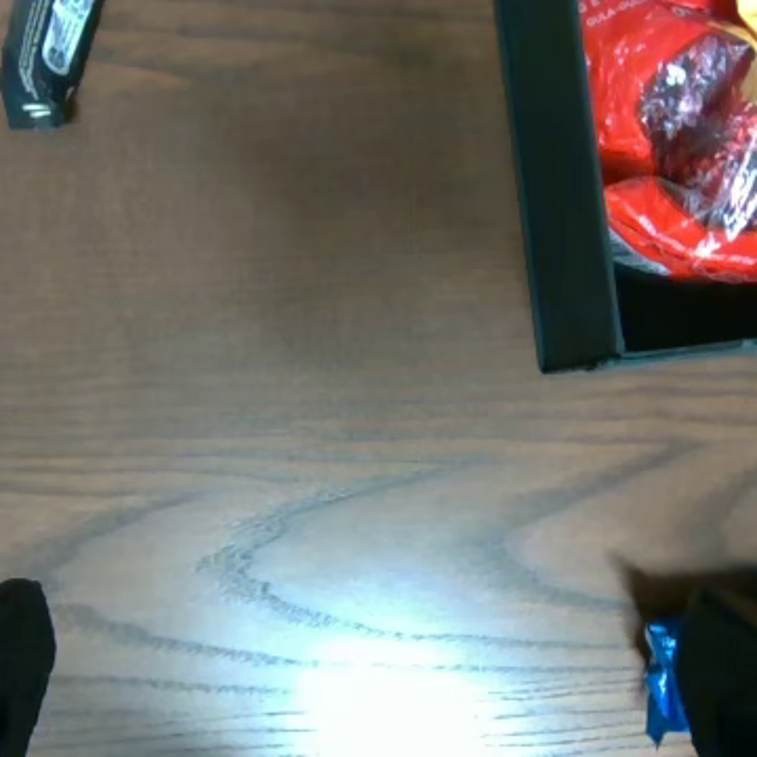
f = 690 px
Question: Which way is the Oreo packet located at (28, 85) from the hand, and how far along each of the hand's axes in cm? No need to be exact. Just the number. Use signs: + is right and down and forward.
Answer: [-14, -6, 23]

